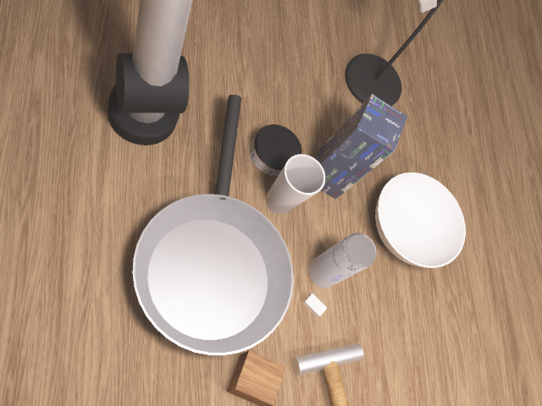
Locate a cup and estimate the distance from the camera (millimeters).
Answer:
(301, 178), 939 millimeters

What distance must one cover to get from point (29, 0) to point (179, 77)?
32.4 centimetres

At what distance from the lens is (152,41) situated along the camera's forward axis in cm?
76.5

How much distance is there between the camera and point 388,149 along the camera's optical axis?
0.849 meters

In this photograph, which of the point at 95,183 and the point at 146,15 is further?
the point at 95,183

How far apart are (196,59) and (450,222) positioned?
53.3 centimetres

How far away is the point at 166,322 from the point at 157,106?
31.2 centimetres

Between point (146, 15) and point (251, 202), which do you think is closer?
point (146, 15)

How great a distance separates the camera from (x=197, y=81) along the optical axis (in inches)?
39.64

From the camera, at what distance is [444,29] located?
127.2 centimetres

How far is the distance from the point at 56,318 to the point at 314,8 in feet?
2.484

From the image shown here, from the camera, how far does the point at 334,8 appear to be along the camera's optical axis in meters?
1.180

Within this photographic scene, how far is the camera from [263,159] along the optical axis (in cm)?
95.6

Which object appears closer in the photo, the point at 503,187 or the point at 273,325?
the point at 273,325

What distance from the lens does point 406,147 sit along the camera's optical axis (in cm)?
111.5

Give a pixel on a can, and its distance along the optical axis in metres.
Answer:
[273,149], 0.969 metres

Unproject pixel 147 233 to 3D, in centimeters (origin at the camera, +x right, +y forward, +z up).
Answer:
(-17.7, 84.1, -4.4)

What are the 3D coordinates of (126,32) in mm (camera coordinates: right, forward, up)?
(-245, 993, 290)

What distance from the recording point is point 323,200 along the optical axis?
39.70 inches
